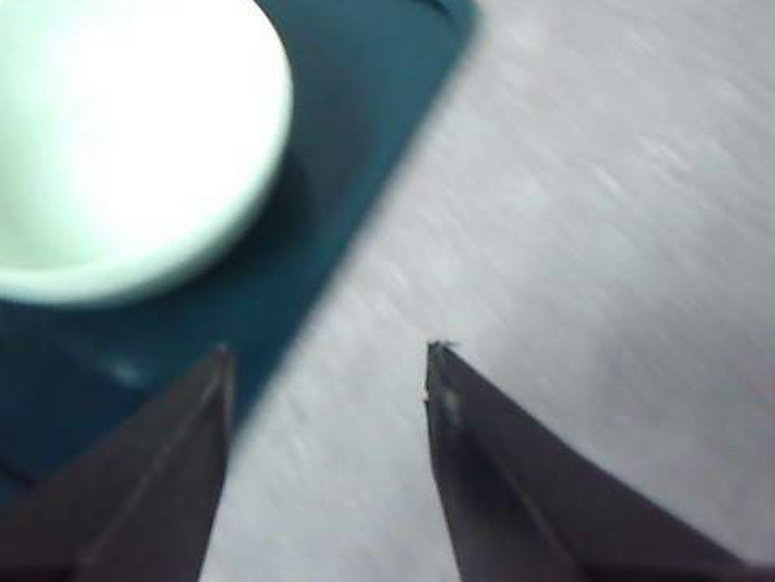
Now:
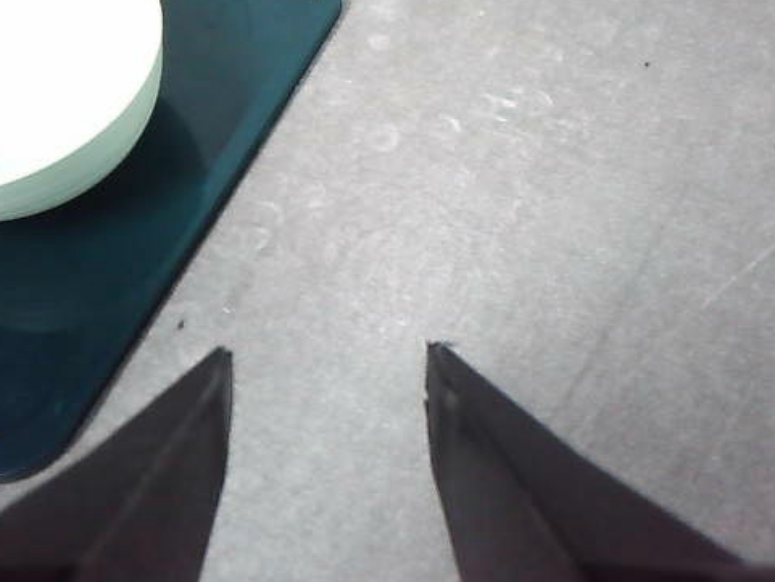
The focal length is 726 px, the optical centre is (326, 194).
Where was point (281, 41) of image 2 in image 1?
[406, 74]
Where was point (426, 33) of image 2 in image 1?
[573, 64]
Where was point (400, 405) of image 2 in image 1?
hidden
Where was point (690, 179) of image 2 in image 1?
out of view
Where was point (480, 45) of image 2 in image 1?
[639, 82]
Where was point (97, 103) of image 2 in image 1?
[208, 149]
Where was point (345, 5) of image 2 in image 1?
[482, 32]
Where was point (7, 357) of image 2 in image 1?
hidden
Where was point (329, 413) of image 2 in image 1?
hidden
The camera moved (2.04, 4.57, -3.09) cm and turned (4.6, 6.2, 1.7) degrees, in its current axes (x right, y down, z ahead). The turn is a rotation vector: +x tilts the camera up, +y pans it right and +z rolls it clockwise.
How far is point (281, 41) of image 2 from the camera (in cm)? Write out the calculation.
In image 1: (406, 74)
Lens distortion: small
Without the rotation = (406, 74) rotated by (-4.6, -6.2, -1.7) degrees = (324, 133)
Parallax in y = 133 - 41 = 92 px
Pixels from centre = 133 - 194 = -61 px
Depth = (focal length * move down - pixels from centre * move ahead) / parallax = (726 * 4.57 - (-61) * (-3.09)) / 92 = (3317.82 - 188.49) / 92 = 3129.33 / 92 = 34.0 cm
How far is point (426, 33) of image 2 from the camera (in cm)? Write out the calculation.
In image 1: (573, 64)
Lens distortion: small
Without the rotation = (573, 64) rotated by (-4.6, -6.2, -1.7) degrees = (483, 121)
Parallax in y = 121 - 33 = 88 px
Pixels from centre = 121 - 194 = -73 px
Depth = (focal length * move down - pixels from centre * move ahead) / parallax = (726 * 4.57 - (-73) * (-3.09)) / 88 = (3317.82 - 225.57) / 88 = 3092.25 / 88 = 35.1 cm
